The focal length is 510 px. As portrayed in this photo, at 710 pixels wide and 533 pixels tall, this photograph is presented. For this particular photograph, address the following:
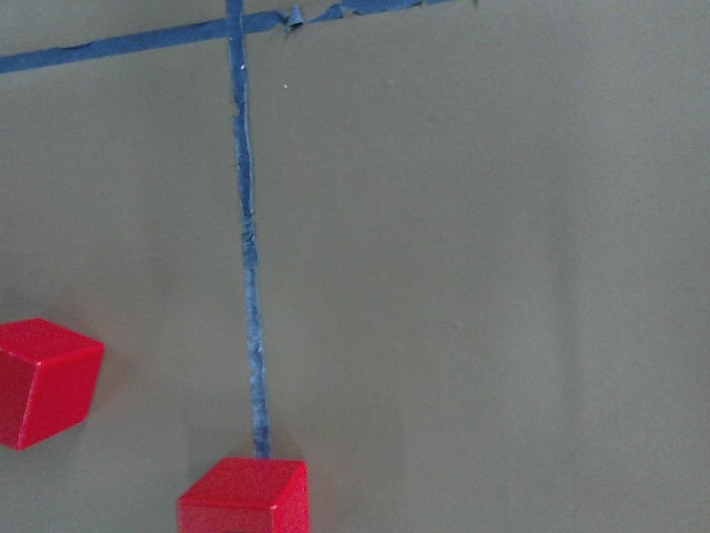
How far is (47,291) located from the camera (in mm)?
308

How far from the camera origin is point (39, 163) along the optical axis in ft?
1.004

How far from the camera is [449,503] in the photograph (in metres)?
0.267

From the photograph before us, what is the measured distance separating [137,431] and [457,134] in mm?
246

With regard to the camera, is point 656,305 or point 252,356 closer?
point 656,305

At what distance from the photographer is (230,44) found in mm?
280

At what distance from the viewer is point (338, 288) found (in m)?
0.274

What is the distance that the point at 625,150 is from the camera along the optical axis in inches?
9.62

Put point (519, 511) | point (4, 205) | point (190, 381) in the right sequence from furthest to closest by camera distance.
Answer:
point (4, 205) → point (190, 381) → point (519, 511)

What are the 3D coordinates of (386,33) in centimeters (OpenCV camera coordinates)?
(1.6, -11.9, 26.4)

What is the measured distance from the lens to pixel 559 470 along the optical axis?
0.256 meters

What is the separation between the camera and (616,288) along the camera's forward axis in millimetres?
248

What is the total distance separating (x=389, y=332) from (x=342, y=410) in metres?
0.050

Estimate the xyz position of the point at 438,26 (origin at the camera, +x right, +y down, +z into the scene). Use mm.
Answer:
(41, -120, 259)

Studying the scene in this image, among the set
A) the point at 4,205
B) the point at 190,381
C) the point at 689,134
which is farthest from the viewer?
the point at 4,205

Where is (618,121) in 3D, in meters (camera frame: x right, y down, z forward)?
(0.125, -0.068, 0.244)

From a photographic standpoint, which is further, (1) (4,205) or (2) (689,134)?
(1) (4,205)

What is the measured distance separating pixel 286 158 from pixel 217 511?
0.581ft

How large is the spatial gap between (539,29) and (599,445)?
0.676 ft

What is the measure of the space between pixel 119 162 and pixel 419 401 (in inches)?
8.50

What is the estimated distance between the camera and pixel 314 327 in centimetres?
27.7

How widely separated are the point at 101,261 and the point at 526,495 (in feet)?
0.875

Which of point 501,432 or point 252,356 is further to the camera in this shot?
point 252,356
